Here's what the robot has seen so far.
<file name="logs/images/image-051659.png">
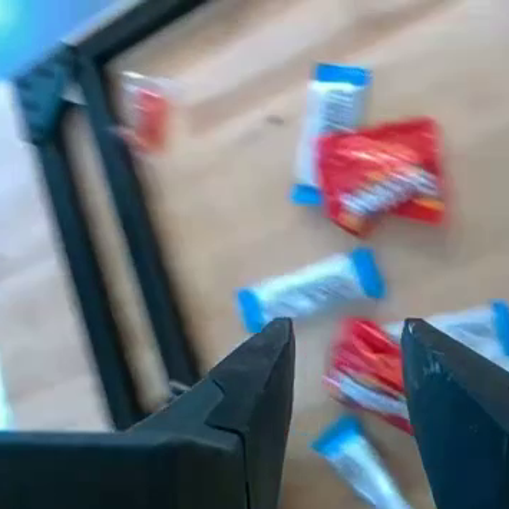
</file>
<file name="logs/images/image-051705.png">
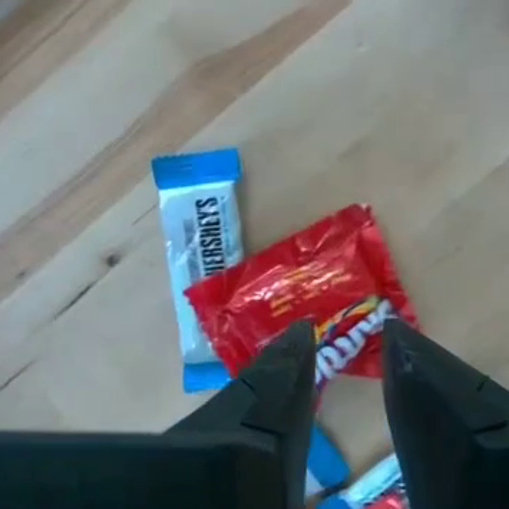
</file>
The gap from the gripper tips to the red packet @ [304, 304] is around 0.074 metres.
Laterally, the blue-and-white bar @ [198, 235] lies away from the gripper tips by 0.055 metres left.
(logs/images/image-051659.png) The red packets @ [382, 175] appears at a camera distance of 0.295 metres.
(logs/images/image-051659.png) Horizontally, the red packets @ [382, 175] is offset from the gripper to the right.
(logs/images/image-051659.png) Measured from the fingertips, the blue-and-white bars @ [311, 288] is 0.196 metres away.
